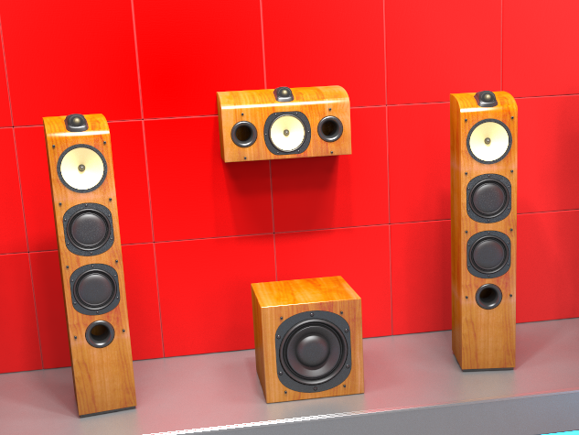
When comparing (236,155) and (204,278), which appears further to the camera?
(204,278)

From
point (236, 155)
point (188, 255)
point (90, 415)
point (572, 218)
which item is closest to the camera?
point (90, 415)

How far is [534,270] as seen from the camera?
3.61m

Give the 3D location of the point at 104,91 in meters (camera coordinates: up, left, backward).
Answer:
(0.49, 0.72, -3.22)

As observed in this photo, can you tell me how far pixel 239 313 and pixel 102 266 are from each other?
82cm

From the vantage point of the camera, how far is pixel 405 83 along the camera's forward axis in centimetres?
339

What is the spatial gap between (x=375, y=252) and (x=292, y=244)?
36 centimetres

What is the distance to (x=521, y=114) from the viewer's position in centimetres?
348

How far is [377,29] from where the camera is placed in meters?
3.34

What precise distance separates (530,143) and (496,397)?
47.9 inches

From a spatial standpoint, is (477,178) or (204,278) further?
(204,278)

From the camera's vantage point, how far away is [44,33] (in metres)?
3.15

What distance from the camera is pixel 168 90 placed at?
3253mm

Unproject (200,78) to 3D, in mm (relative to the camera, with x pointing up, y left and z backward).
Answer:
(552, 353, -3263)

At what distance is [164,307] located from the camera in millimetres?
3388

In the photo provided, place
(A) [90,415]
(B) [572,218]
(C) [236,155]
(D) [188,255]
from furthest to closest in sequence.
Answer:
(B) [572,218] > (D) [188,255] > (C) [236,155] > (A) [90,415]

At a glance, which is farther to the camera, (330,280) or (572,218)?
(572,218)

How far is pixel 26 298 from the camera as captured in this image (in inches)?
130

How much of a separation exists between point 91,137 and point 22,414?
1036 millimetres

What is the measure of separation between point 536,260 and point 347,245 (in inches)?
34.1

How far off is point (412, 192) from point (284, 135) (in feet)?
2.18

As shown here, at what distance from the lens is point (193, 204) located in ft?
10.9

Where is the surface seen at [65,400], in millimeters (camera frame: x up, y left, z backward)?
(-684, 838, -3004)
